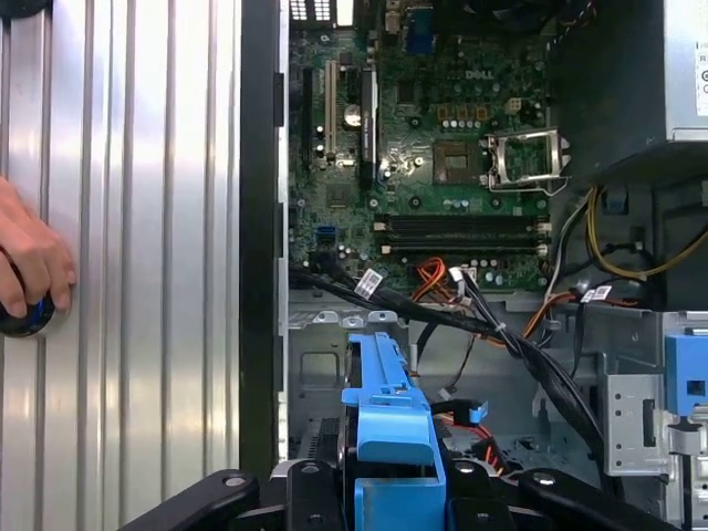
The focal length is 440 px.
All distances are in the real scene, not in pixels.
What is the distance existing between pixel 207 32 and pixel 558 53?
33.9 centimetres

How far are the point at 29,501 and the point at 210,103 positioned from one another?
42.1 centimetres

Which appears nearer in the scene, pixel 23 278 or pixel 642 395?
pixel 642 395

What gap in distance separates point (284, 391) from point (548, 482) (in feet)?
0.56

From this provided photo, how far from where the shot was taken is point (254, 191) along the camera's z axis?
9.79 inches

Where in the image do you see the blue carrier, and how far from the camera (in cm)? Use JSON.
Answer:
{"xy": [382, 412], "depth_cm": 11.7}

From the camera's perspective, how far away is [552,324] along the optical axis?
377 millimetres

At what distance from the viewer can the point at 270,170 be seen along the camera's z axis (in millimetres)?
250

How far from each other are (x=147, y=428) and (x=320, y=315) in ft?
0.87

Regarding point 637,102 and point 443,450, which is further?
point 637,102

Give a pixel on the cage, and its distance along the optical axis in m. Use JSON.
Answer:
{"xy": [321, 365], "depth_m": 0.418}

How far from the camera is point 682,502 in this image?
0.27m

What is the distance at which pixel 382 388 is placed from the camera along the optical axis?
13.7cm

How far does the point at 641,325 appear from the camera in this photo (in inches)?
11.16

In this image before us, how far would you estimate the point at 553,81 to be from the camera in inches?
16.34

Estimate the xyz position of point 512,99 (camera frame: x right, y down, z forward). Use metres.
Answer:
(0.149, -0.158, 0.403)

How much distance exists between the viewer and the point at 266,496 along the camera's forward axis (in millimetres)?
109

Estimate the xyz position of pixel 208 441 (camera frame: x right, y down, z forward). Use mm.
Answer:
(-138, 166, 421)

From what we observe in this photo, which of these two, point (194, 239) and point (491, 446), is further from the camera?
point (194, 239)
